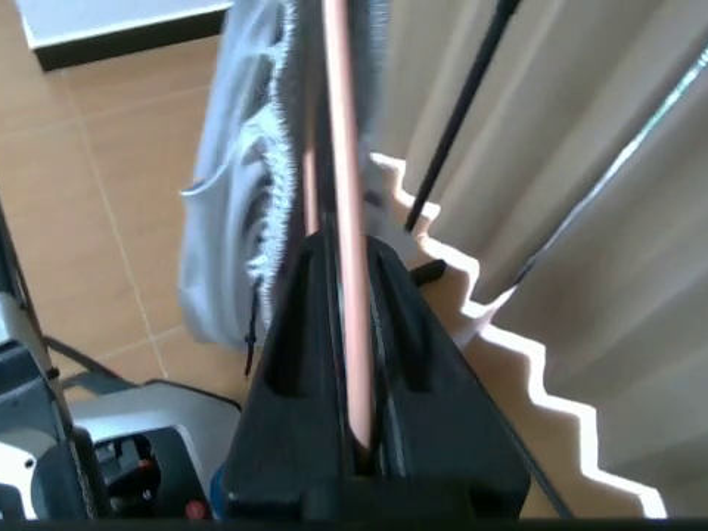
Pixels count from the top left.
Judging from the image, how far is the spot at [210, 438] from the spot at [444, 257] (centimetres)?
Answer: 72.2 cm
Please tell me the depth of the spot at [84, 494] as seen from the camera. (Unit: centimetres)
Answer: 33.8 cm
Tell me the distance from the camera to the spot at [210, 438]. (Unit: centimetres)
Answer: 74.6 cm
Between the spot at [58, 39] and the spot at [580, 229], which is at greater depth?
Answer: The spot at [58, 39]
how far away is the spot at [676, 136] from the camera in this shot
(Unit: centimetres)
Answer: 66.0 cm
